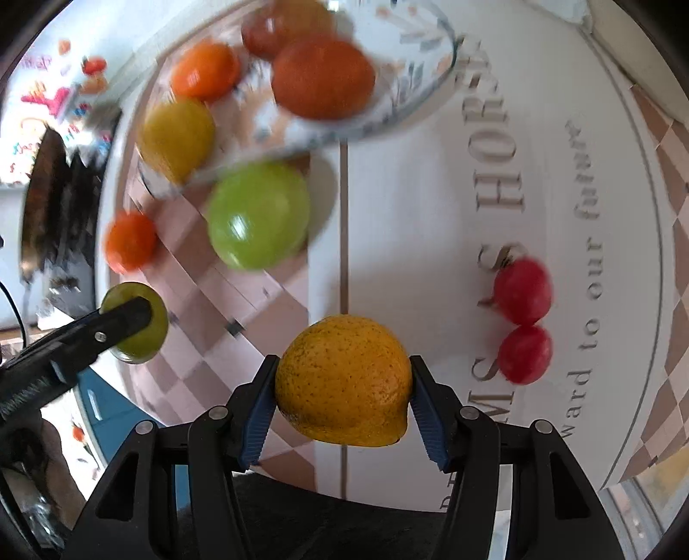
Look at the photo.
Measure how far pixel x=563, y=354 and pixel x=153, y=305 are from each other.
(A) 10 centimeters
(B) 6 centimeters
(C) 24 centimeters
(D) 16 centimeters

C

how far away is the yellow-orange citrus at x=344, y=380 from the camera in this shot
(A) 2 centimeters
(B) 4 centimeters
(C) 9 centimeters
(D) 1 centimeter

C

Depth to pixel x=563, y=354, please.
(A) 11 centimeters
(B) 22 centimeters
(C) 42 centimeters
(D) 6 centimeters

A

